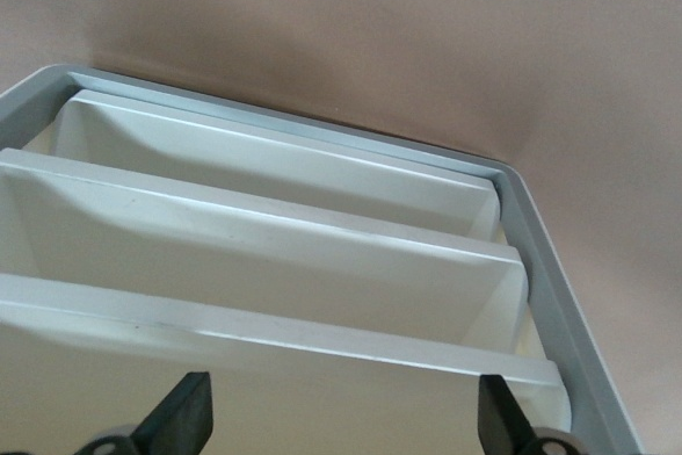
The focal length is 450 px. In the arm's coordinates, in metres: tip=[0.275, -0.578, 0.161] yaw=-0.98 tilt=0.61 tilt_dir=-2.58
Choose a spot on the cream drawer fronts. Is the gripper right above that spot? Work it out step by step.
Cream drawer fronts: at (268, 246)
Spot straight below the gripper: (348, 371)
Offset right in the picture ≈ -0.043 m
Offset up in the picture ≈ 0.004 m
Picture right, in the arm's axes = (cos(yaw), sin(yaw)) = (cos(-0.98), sin(-0.98)) = (0.557, -0.830)
Picture up, in the arm's axes = (-sin(yaw), cos(yaw)) = (0.830, 0.557)
Move = offset right × picture right + offset up × picture up = -0.043 × (0.557, -0.830) + 0.004 × (0.830, 0.557) = (-0.021, 0.038) m
Goal = tip + move = (0.275, -0.578) + (-0.021, 0.038) = (0.254, -0.540) m
Length of the move = √((-0.021)² + 0.038²) = 0.043 m
Lined up (within 0.02 m)? 0.043 ≥ 0.02, so no
